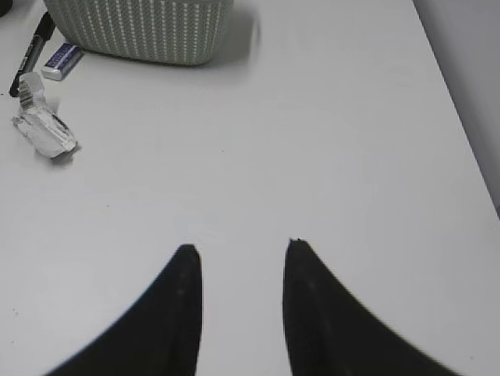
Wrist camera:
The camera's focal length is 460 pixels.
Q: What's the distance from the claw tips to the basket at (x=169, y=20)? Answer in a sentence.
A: I'd put it at 39.1 centimeters.
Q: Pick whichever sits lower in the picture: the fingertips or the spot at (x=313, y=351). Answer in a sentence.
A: The spot at (x=313, y=351) is lower in the picture.
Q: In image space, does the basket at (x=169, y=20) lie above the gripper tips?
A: Yes.
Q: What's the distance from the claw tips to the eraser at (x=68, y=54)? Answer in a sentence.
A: I'd put it at 44.8 centimeters.
